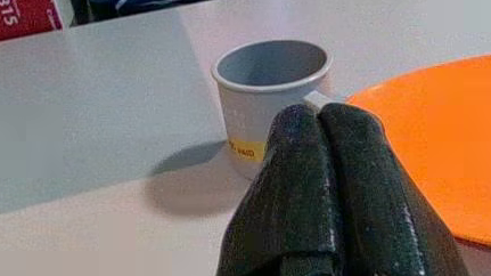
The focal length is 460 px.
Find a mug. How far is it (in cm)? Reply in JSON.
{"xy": [264, 103], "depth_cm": 28.2}
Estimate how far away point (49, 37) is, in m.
0.66
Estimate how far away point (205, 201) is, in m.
0.31
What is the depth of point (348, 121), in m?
0.08
